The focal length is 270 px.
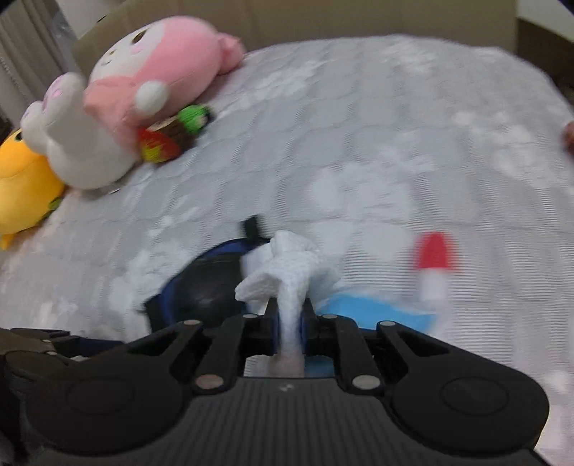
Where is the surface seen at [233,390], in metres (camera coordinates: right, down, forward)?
(-0.013, 0.033, 0.054)

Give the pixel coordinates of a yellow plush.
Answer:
(21, 186)

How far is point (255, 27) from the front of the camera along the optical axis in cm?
51.2

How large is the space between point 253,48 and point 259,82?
0.27 meters

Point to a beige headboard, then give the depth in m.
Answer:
(323,18), 0.467 m

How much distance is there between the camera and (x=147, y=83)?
0.921 ft

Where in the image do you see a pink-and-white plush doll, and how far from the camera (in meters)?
(143, 79), 0.314 meters

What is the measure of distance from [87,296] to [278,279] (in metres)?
0.29

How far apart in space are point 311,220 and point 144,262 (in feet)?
0.61

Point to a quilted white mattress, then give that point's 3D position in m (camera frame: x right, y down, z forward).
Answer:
[377,136], at (0.101, -0.124, 0.278)

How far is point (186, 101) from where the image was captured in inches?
15.31

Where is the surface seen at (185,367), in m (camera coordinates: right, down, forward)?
(-0.030, 0.036, 0.068)

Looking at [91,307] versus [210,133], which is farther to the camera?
[210,133]

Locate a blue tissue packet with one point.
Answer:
(373, 308)

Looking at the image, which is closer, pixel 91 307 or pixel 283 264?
pixel 283 264

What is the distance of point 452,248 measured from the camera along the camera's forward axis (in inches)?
7.57

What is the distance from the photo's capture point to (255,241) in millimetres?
228

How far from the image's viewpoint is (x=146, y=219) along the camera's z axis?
0.990 feet

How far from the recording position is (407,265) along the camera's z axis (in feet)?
0.65

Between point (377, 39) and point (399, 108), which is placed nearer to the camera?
point (399, 108)

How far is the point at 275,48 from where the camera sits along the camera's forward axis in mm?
519

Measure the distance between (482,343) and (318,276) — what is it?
0.14 m
